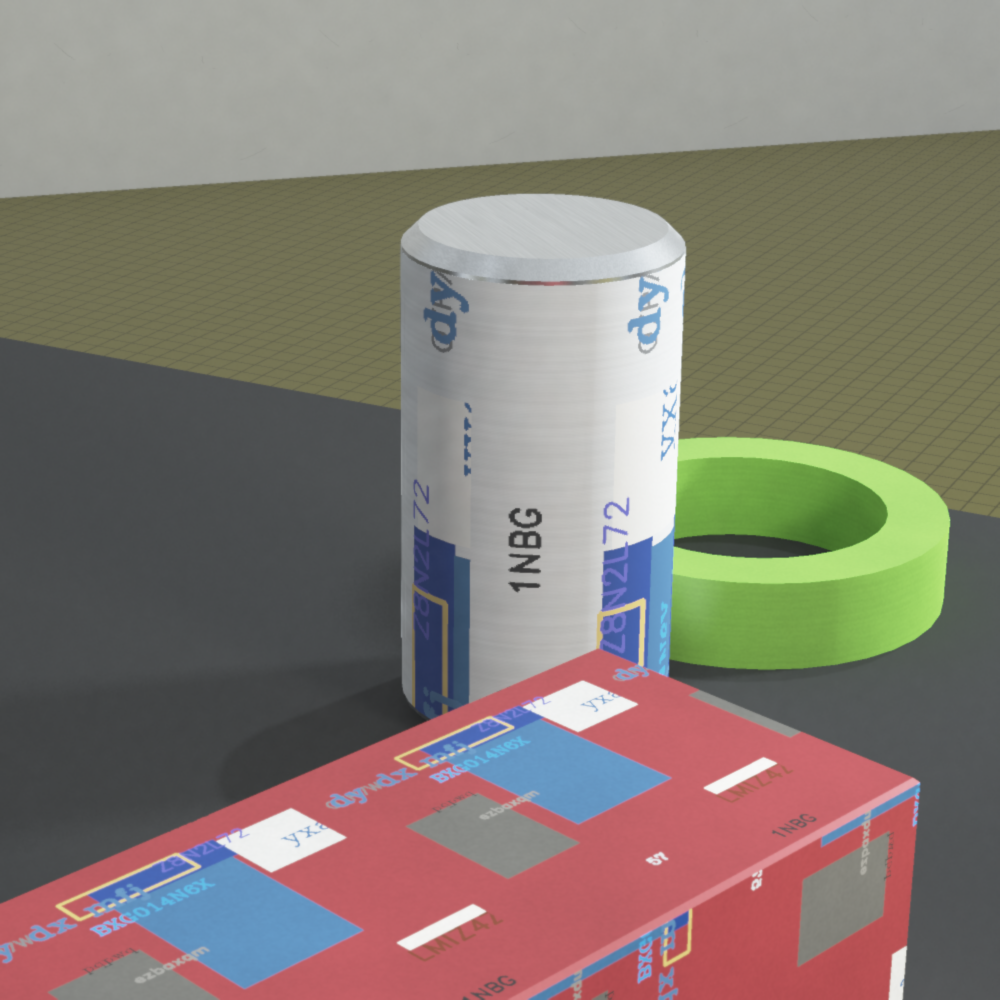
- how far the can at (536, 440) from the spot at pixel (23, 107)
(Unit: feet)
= 10.3
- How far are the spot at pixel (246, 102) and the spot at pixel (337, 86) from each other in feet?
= 0.5
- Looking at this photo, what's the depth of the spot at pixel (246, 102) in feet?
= 12.0
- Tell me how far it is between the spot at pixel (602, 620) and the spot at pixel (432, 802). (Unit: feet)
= 0.7
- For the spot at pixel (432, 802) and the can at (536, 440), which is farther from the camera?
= can at (536, 440)
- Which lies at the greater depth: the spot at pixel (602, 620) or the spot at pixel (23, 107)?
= spot at pixel (23, 107)
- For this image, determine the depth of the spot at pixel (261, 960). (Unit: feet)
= 1.1
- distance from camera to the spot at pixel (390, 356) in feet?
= 9.6
